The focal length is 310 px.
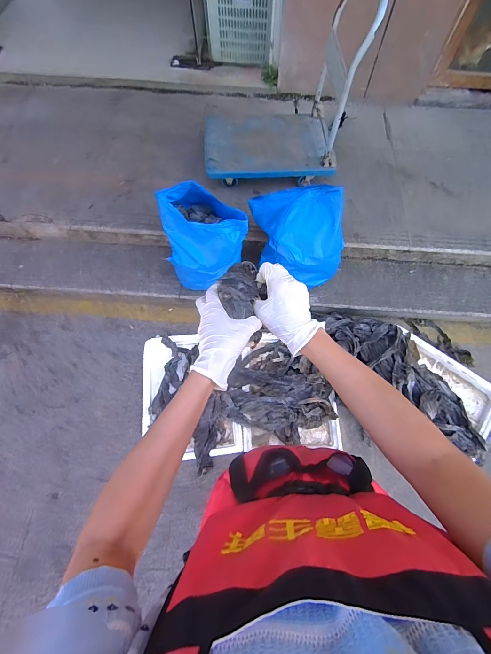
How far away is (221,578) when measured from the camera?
240mm

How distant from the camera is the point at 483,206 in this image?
1.655 meters

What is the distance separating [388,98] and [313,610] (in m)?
2.638

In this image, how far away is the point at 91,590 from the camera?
25.4cm

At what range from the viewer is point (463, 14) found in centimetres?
169.0

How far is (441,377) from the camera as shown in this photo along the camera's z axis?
5.001ft

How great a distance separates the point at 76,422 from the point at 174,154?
1.577 metres

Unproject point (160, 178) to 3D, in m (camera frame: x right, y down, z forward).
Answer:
(-0.485, -0.854, 1.756)

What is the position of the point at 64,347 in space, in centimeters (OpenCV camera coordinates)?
(-95.2, 10.8, 165.7)

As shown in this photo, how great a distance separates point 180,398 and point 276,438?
1130mm

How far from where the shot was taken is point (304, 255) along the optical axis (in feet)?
4.329

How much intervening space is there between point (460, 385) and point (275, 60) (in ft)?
7.219

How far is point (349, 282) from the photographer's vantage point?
1.649m

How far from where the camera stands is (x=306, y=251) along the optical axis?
1311 millimetres

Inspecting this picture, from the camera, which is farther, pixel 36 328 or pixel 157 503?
pixel 36 328

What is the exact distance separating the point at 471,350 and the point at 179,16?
2.813 meters

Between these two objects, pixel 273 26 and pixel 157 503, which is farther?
pixel 273 26

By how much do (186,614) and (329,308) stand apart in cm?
150.6

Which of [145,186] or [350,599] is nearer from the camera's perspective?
[350,599]

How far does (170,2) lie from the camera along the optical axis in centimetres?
200.8

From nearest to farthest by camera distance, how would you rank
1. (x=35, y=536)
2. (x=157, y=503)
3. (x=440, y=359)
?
(x=157, y=503), (x=35, y=536), (x=440, y=359)

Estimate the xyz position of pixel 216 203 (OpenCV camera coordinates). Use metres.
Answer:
(-0.114, -0.505, 1.237)

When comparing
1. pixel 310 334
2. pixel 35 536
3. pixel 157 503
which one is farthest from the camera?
pixel 35 536
